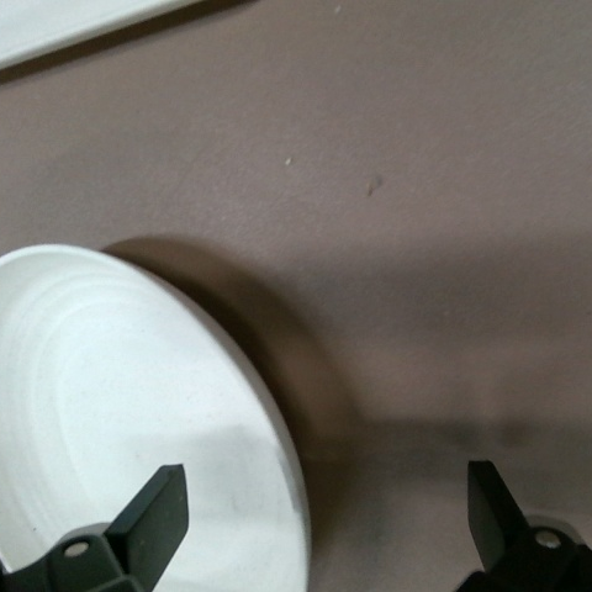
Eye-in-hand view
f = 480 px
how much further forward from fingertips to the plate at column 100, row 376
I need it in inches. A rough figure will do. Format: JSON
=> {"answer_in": 2}
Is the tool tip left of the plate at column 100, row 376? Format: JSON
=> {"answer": false}
